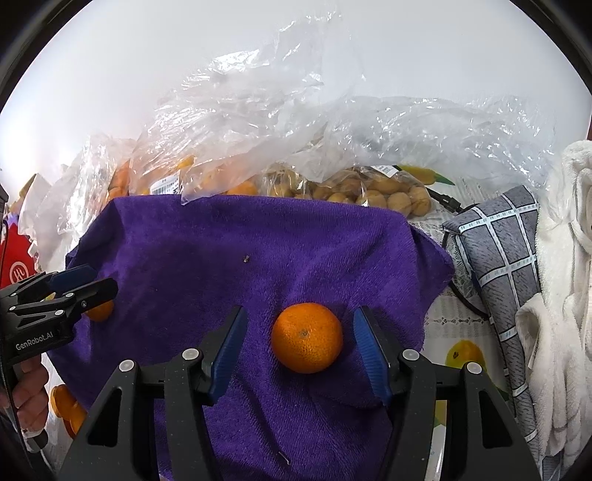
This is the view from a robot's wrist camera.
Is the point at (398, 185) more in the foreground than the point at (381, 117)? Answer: No
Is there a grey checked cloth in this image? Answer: Yes
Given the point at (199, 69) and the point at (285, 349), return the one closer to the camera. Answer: point at (285, 349)
